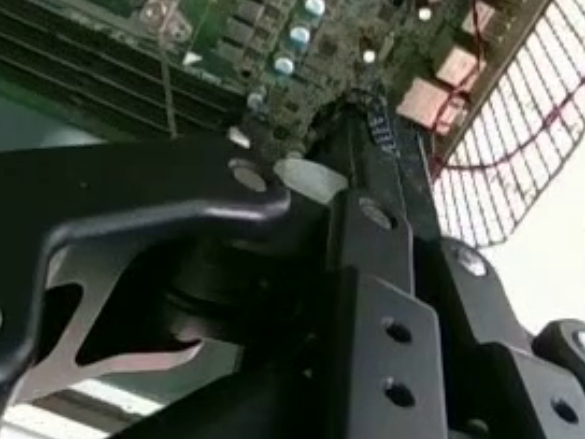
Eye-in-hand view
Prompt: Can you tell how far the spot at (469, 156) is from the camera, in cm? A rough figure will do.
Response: 31 centimetres

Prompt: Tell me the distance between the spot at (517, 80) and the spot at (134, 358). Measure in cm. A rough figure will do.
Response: 23 centimetres

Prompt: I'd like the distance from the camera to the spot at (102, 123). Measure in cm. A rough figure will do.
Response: 38 centimetres

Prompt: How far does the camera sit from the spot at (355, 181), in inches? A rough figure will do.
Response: 6 inches

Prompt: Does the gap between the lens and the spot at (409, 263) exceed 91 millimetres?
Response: Yes

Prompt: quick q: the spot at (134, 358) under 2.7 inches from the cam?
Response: No

